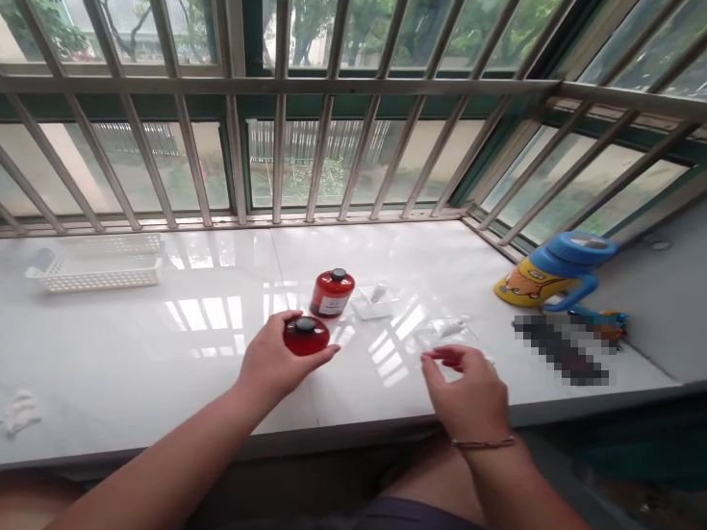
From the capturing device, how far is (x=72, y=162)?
156.3 centimetres

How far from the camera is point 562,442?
108.7 centimetres

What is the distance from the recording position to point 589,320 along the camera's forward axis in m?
0.751

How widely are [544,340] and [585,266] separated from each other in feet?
0.693

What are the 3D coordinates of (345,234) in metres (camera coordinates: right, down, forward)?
(-0.030, -0.124, 0.960)

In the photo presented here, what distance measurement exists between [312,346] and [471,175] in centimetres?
88.7

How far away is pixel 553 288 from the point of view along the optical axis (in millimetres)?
707

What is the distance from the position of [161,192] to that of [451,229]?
0.831 metres

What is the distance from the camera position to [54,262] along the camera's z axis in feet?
1.762

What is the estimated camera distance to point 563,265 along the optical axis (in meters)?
0.657

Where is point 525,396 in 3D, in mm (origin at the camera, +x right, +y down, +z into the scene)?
(330, 347, 666)

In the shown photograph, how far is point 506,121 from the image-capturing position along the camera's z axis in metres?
0.921

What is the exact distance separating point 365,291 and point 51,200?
9.400 feet

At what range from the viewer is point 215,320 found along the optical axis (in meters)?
1.274

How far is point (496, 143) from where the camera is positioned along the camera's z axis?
0.953 m

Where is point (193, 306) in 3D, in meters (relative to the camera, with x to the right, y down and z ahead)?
(-0.690, 0.239, 1.159)
